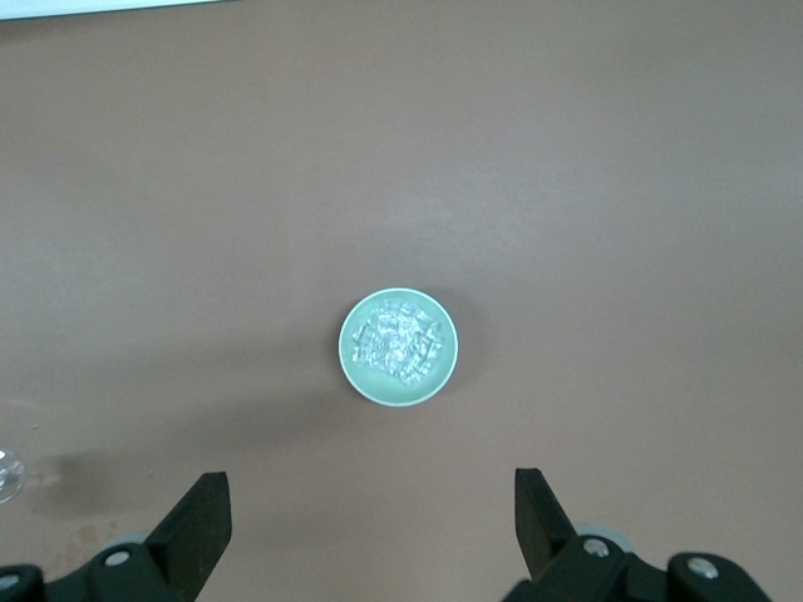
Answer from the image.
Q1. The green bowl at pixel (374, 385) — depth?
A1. Approximately 57.4 centimeters

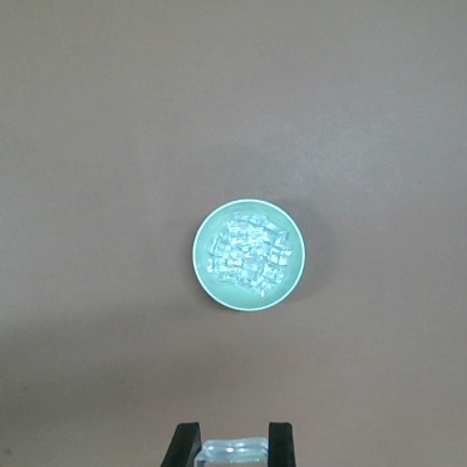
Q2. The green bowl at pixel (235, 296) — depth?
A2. Approximately 61.0 centimeters

